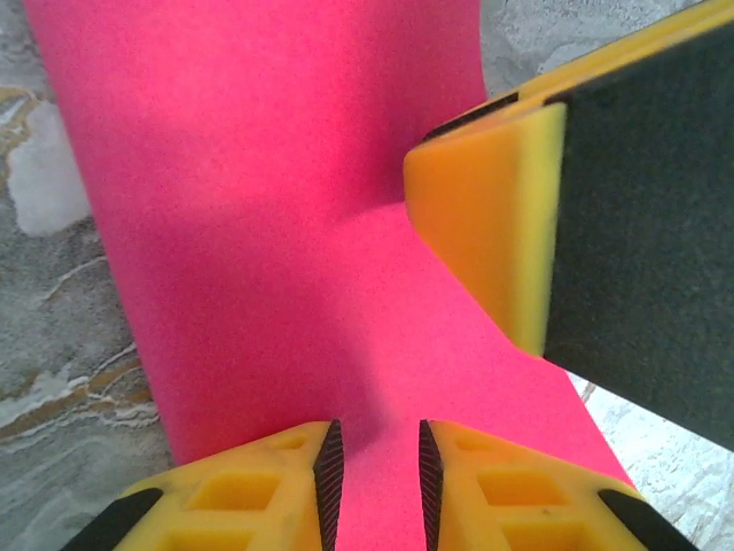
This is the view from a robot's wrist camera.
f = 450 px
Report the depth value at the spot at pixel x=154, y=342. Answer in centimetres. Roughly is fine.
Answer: About 7 cm
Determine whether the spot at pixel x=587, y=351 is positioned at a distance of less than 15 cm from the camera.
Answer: Yes
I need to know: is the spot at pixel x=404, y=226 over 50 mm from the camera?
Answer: Yes
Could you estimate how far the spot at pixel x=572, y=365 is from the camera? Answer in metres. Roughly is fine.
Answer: About 0.06 m
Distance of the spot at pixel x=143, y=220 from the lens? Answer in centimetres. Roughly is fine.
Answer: About 7 cm
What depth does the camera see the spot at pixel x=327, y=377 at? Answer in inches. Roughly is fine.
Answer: About 3 in
